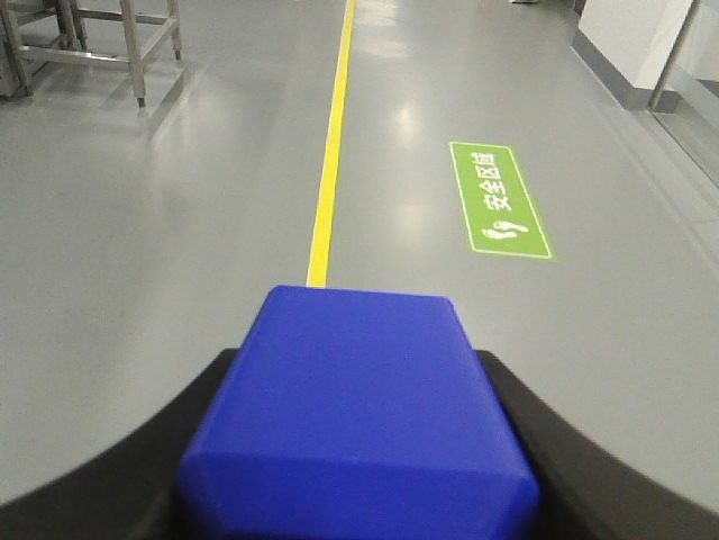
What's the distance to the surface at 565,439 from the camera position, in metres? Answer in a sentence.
From the viewpoint of this photo, the surface at 565,439 is 0.087m away.
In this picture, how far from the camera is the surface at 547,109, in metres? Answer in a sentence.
The camera sees the surface at 547,109 at a depth of 2.782m.
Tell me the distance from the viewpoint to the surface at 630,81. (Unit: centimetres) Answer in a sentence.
The camera sees the surface at 630,81 at a depth of 286.7cm.
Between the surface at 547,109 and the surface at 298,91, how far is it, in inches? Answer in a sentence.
A straight line from the surface at 298,91 to the surface at 547,109 would be 48.6in long.
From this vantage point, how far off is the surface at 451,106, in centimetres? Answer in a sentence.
The surface at 451,106 sits 269.3cm from the camera.
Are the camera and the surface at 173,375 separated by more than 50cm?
yes
